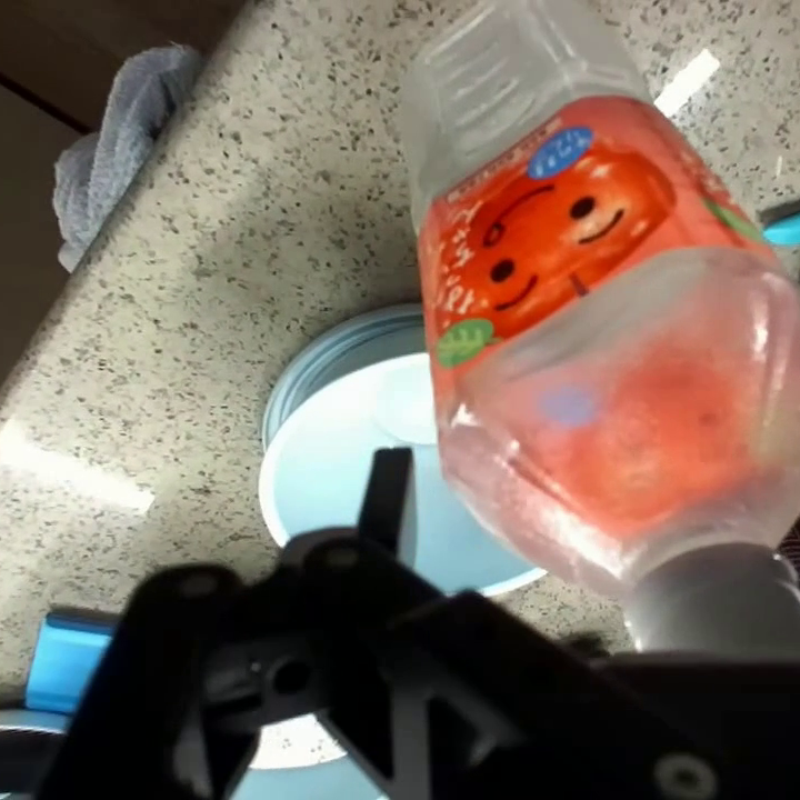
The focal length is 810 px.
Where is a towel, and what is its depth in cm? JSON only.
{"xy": [96, 168], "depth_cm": 45.5}
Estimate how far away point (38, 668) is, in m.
0.588
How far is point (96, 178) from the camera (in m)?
0.453
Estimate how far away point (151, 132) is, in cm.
44.4
